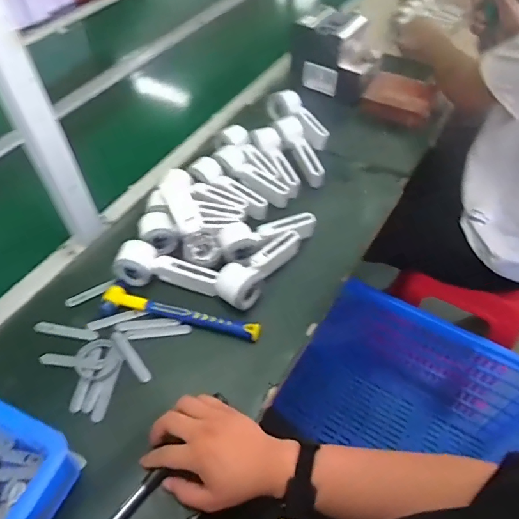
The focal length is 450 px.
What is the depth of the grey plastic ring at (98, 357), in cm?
63.5
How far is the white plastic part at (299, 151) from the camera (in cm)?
87.8
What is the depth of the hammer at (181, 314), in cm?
67.2
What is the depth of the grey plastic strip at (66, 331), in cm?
66.7
